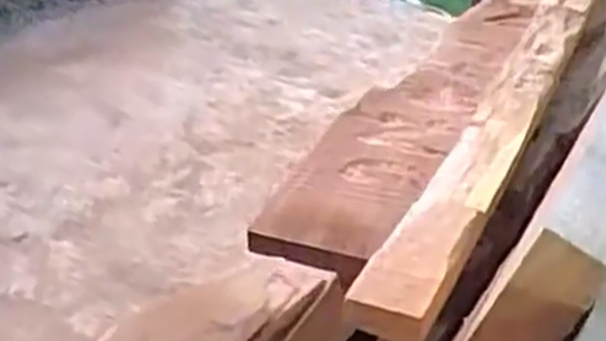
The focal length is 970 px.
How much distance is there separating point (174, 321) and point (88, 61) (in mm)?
852

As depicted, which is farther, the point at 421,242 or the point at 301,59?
the point at 301,59

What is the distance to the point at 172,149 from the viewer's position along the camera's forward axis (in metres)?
1.845

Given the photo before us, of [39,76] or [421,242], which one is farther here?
[39,76]

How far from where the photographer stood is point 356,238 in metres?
0.558

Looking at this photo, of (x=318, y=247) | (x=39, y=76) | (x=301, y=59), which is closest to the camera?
(x=318, y=247)

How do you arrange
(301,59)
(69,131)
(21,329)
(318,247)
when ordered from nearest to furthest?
(318,247) → (21,329) → (69,131) → (301,59)

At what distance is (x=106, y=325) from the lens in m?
1.436

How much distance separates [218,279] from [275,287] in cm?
10.2

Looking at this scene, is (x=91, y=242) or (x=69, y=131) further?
(x=69, y=131)

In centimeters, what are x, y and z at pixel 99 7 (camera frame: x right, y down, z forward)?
(-52.2, -41.8, 247.7)

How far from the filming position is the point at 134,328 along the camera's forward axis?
4.715ft

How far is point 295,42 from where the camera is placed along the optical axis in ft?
7.875

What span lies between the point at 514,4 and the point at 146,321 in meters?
0.807

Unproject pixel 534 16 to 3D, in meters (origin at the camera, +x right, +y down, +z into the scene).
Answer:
(0.204, -0.136, 0.843)

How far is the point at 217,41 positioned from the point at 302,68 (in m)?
0.229

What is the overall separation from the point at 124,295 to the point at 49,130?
48.0cm

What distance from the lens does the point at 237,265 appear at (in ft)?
5.202

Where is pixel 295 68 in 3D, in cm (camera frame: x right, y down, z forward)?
(-1.9, -24.0, 225.8)

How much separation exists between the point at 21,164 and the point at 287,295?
0.590 meters

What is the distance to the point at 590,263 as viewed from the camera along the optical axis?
0.397 meters

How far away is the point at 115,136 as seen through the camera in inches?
73.13

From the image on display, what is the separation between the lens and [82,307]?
148.1 centimetres
